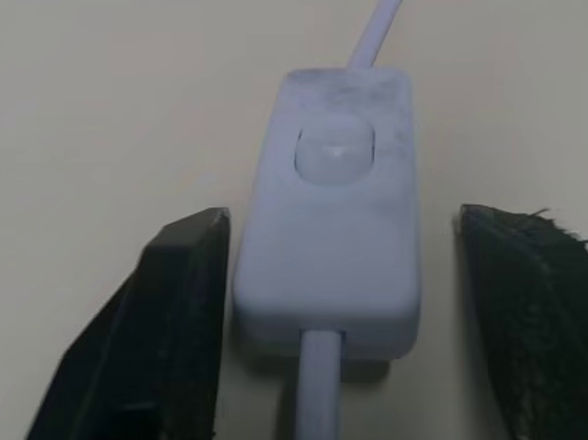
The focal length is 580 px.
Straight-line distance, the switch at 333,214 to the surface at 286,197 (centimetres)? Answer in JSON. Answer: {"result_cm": 0.8}
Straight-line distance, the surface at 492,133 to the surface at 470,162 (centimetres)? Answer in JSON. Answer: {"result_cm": 0.9}
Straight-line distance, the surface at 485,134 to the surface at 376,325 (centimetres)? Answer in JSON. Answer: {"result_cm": 5.4}
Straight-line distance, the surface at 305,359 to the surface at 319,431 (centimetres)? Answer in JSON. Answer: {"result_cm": 0.9}
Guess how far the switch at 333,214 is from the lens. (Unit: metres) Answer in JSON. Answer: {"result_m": 0.088}
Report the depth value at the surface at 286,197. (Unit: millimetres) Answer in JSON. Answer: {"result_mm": 91}
